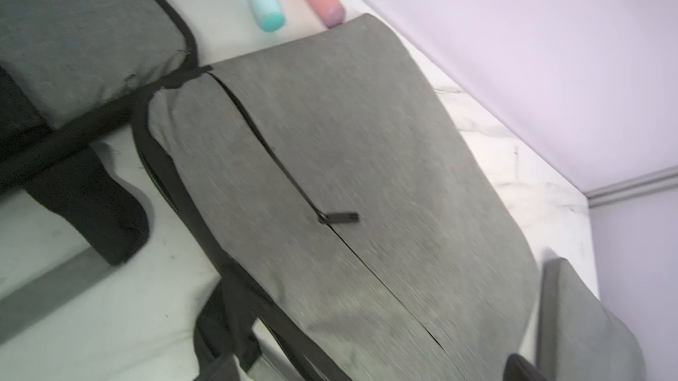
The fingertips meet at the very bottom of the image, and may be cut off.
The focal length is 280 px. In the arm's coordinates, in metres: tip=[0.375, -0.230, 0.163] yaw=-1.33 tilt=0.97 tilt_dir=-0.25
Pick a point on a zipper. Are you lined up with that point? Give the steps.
Zipper: pixel (344, 217)
Where the gripper would land if lowered vertically: (268, 343)
Error right in the picture ≈ 0.038 m
Error up in the picture ≈ 0.087 m
Picture right, in the arm's axes = (cos(yaw), sin(yaw)) = (cos(-1.33), sin(-1.33)) = (0.238, -0.971)
Picture up, in the arm's axes = (-sin(yaw), cos(yaw)) = (0.971, 0.238)
Move = error right · picture right + error up · picture up = 0.038 · (0.238, -0.971) + 0.087 · (0.971, 0.238) = (0.094, -0.016) m
Goal = tip + move = (0.375, -0.230) + (0.094, -0.016) = (0.469, -0.246) m
Distance to move = √(0.094² + (-0.016)²) = 0.095 m
Lined up (within 0.02 m)? 0.095 ≥ 0.02, so no
